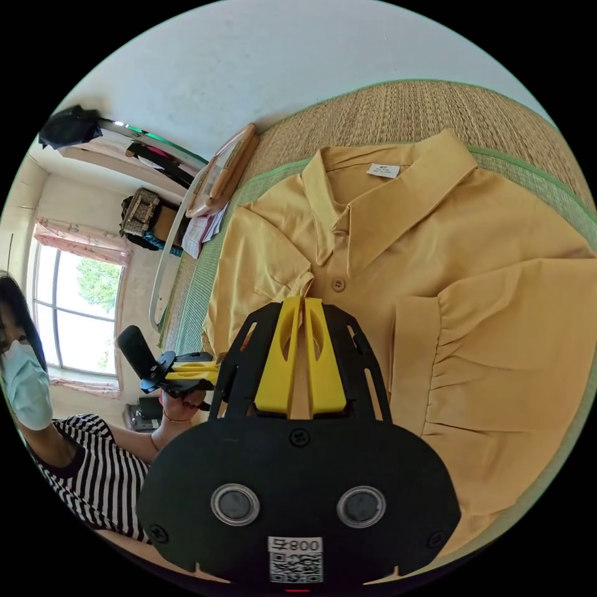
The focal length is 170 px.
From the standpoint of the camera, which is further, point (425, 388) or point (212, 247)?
point (212, 247)

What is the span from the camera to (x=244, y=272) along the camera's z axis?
0.969 feet

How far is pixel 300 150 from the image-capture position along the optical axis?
0.942 feet

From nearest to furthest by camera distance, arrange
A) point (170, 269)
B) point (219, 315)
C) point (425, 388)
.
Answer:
point (425, 388)
point (219, 315)
point (170, 269)

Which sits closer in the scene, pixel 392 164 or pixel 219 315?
pixel 392 164

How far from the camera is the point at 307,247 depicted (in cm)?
22.5

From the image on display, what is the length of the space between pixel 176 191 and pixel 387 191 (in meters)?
2.130

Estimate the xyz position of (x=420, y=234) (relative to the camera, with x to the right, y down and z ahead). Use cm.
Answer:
(11.2, -6.4, 13.4)

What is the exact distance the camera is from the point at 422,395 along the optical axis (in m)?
0.117

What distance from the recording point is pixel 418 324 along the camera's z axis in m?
0.130

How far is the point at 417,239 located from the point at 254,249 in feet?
0.812

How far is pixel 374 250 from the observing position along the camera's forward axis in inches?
6.08

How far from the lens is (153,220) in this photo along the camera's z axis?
4.868 feet

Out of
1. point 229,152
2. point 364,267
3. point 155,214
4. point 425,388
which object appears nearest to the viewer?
point 425,388

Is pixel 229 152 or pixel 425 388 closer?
pixel 425 388

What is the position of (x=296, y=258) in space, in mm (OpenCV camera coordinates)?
(-7, -59, 226)

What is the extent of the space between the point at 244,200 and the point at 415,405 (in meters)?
0.512

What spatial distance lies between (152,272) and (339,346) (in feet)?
10.636

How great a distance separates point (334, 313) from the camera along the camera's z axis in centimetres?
10.1

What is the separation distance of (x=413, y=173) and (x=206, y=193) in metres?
0.658

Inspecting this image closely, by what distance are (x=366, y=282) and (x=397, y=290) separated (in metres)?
0.033

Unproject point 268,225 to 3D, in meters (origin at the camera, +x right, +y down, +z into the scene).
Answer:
(-0.054, -0.129, 0.272)

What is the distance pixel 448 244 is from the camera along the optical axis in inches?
4.54
